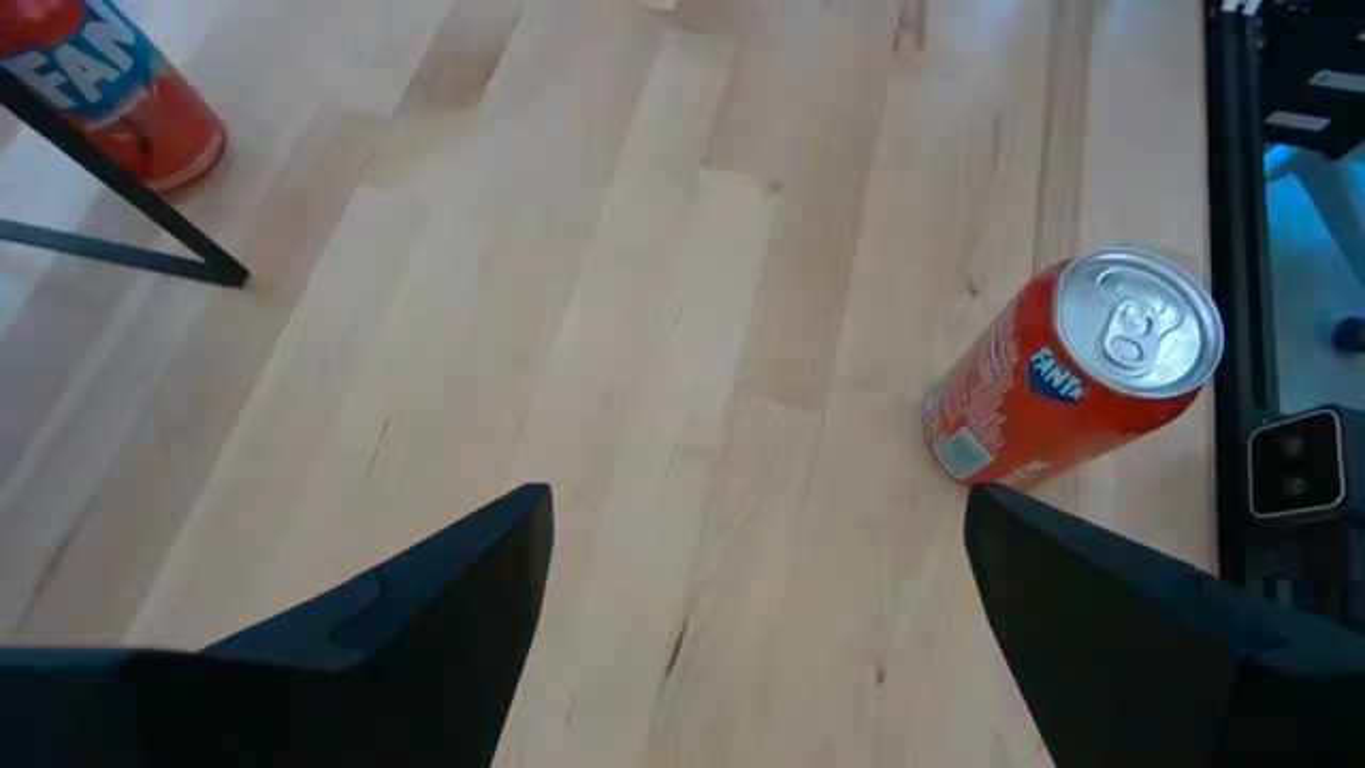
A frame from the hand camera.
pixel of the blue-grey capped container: not in view
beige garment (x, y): not in this picture
